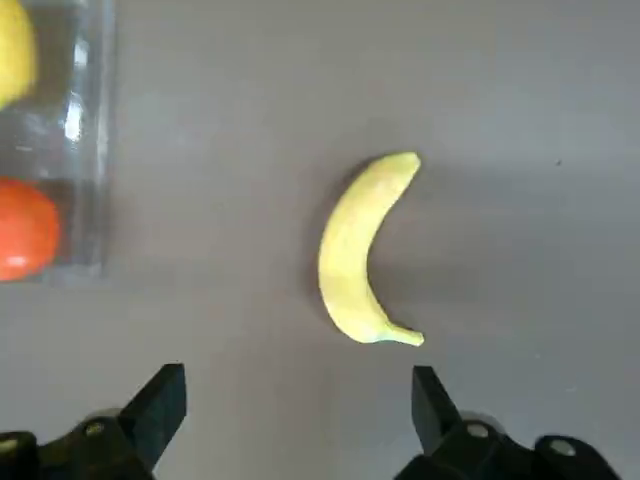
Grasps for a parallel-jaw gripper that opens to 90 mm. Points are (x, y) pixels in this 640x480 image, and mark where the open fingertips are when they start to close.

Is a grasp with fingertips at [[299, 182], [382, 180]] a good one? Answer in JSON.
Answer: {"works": false, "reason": "finger_hits_object"}

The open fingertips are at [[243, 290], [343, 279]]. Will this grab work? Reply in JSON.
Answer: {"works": false, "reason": "finger_hits_object"}

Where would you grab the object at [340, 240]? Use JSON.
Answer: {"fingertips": [[305, 262], [379, 256]]}

